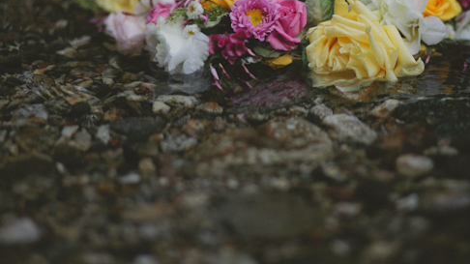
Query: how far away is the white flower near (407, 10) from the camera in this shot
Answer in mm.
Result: 322 millimetres.
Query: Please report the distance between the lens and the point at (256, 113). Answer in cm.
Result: 31.3 centimetres.
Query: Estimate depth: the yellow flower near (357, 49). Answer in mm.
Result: 306 millimetres.
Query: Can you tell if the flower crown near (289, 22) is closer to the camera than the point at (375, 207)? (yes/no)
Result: No.
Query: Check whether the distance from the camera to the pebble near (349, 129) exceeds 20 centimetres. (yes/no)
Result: Yes.
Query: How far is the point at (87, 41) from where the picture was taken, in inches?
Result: 15.5 inches.
